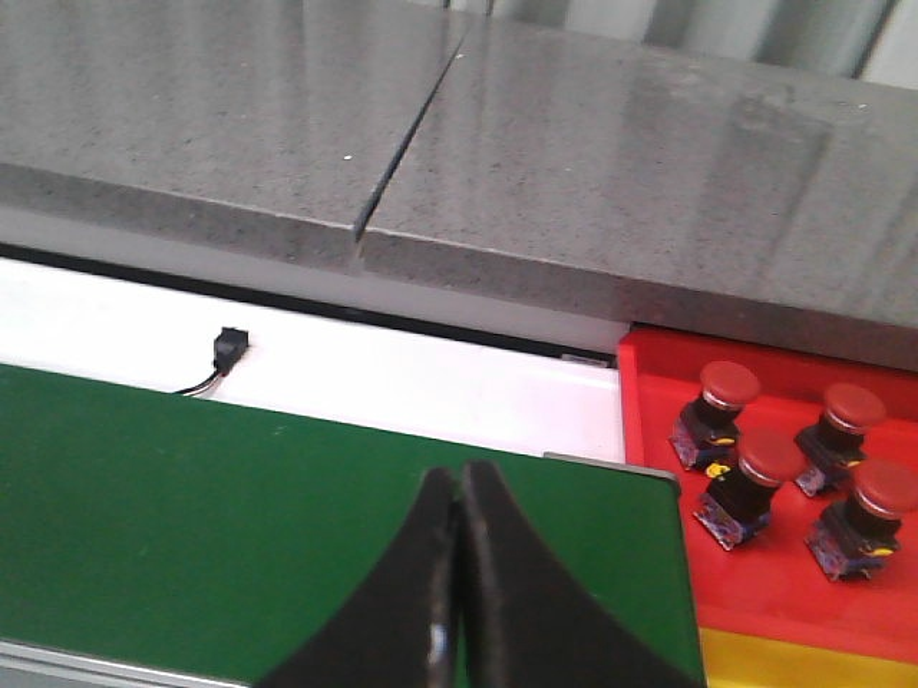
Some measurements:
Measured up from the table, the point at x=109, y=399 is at 6.7 cm.
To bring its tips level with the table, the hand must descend 25.5 cm.
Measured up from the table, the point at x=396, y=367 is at 0.0 cm.
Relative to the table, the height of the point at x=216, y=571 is 6.3 cm.
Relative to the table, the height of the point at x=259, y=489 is 6.4 cm.
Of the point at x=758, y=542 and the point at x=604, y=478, the point at x=604, y=478 is higher.
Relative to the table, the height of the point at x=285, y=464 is 6.5 cm.
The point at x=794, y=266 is 9.1 cm above the table.
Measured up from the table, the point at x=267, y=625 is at 6.2 cm.
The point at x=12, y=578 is 6.4 cm above the table.
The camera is 35.0 cm above the table.
